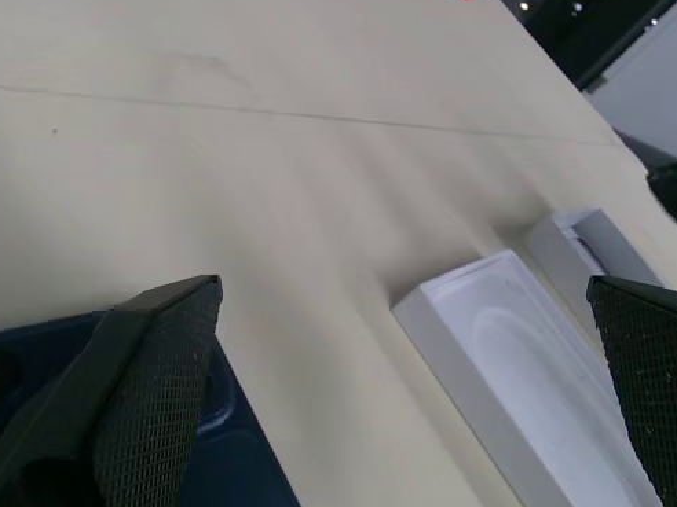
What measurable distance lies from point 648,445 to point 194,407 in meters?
0.072

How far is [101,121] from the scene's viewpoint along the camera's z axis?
218 mm

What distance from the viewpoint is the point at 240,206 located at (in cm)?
23.1

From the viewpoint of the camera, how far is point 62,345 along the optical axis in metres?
0.144

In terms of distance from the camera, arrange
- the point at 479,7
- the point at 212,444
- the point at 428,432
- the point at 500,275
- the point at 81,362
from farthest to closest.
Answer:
the point at 479,7, the point at 500,275, the point at 428,432, the point at 212,444, the point at 81,362

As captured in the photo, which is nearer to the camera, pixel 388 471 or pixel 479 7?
pixel 388 471

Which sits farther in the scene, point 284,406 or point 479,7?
point 479,7

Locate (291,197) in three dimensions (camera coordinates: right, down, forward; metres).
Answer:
(-0.022, -0.026, 0.252)

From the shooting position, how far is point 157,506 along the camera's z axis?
0.239ft

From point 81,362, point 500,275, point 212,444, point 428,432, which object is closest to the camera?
point 81,362

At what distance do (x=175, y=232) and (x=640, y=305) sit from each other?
6.46 inches

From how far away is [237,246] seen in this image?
21.7cm

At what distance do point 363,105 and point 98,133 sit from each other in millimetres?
176

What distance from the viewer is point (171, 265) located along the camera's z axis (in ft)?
0.638

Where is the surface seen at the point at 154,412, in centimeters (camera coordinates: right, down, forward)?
(-2.4, 2.1, 7.2)

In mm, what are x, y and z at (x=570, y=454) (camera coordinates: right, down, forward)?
(111, 97, 254)

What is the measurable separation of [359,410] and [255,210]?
9.4cm

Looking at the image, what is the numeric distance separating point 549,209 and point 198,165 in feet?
0.922

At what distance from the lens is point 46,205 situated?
0.183 metres

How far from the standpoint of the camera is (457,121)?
1.335 feet

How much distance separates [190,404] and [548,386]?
0.230 m

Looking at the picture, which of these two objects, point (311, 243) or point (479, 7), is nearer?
point (311, 243)

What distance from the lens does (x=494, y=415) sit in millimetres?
217
